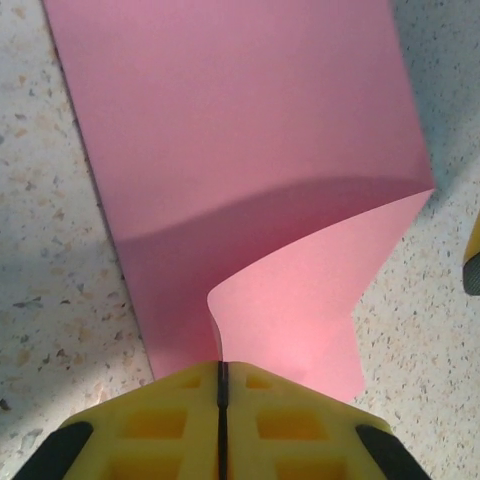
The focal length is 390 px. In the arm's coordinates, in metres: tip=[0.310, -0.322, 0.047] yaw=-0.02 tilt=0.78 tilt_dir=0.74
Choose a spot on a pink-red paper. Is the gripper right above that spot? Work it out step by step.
Pink-red paper: at (254, 142)
Going straight down, the gripper lands at: (159, 351)
Offset right in the image ≈ 0.031 m
Offset up in the image ≈ 0.069 m
Image right, in the arm's axes = (cos(yaw), sin(yaw)) = (cos(-0.02), sin(-0.02)) = (1.000, -0.020)
Image up, in the arm's axes = (-sin(yaw), cos(yaw)) = (0.020, 1.000)
Move = offset right × image right + offset up × image up = 0.031 × (1.000, -0.020) + 0.069 × (0.020, 1.000) = (0.032, 0.068) m
Target = tip + move = (0.310, -0.322) + (0.032, 0.068) = (0.342, -0.254) m
Distance to move = √(0.032² + 0.068²) = 0.075 m
Lined up (within 0.02 m)? 0.075 ≥ 0.02, so no
